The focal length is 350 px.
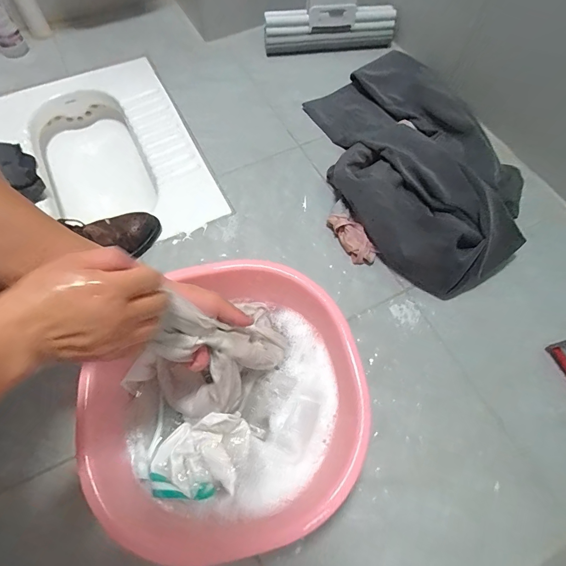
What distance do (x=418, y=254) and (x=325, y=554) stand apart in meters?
0.453

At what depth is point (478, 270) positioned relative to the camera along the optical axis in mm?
612

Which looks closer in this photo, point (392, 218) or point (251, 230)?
point (392, 218)

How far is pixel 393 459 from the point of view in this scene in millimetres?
515

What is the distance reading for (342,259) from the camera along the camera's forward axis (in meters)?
0.664

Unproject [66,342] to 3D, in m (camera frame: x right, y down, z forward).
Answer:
(-0.173, 0.048, 0.282)

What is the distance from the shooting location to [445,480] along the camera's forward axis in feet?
1.639

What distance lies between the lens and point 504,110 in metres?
0.885

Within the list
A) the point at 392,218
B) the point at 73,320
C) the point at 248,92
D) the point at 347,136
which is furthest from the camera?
the point at 248,92

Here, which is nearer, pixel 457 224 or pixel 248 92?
pixel 457 224

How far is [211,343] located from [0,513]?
0.387 metres

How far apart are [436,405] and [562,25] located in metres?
0.631

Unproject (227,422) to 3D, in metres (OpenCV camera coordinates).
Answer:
(-0.071, 0.180, 0.456)

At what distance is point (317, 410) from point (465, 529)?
9.88 inches

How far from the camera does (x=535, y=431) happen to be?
525mm

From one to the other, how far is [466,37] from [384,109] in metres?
0.204

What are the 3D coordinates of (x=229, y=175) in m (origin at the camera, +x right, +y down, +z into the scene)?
(-0.113, -0.228, 0.749)

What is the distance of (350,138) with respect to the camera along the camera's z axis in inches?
30.33

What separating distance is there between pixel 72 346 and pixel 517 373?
0.616 meters

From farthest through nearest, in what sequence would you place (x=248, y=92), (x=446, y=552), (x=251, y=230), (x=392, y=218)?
1. (x=248, y=92)
2. (x=251, y=230)
3. (x=392, y=218)
4. (x=446, y=552)

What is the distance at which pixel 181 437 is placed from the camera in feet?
1.515

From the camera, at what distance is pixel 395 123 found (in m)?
0.796

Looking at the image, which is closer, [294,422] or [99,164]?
[294,422]
